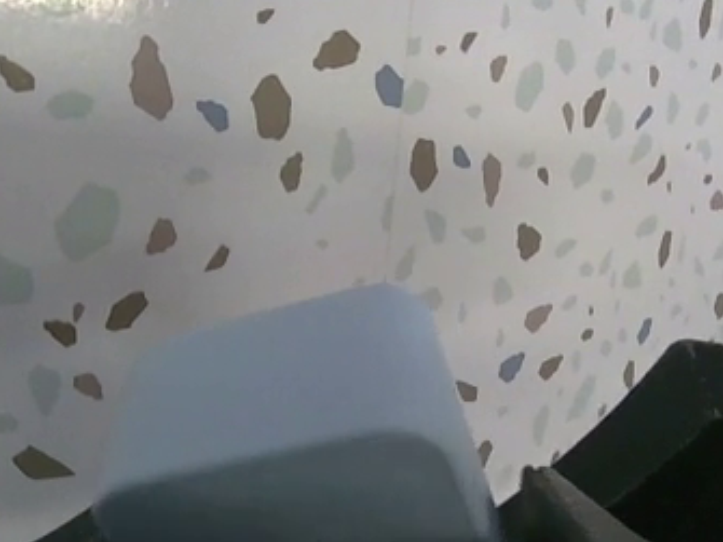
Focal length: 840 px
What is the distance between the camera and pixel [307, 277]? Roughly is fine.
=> It's about 0.28 meters away.
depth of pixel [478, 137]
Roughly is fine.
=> It's roughly 0.33 meters from the lens.
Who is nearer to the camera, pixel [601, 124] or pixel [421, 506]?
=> Closer: pixel [421, 506]
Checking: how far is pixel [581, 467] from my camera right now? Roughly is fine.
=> Close to 0.16 meters.
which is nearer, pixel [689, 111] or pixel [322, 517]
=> Looks like pixel [322, 517].
